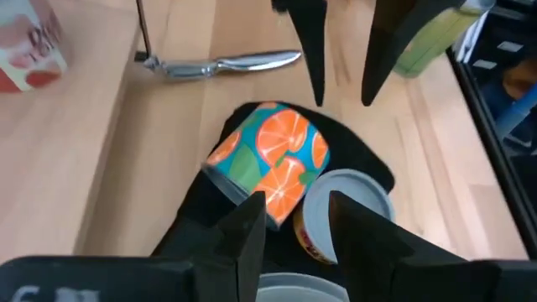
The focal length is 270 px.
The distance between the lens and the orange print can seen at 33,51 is 0.151 m.
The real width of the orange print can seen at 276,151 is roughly 0.056 m.
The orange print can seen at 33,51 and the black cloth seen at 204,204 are 0.134 m apart.
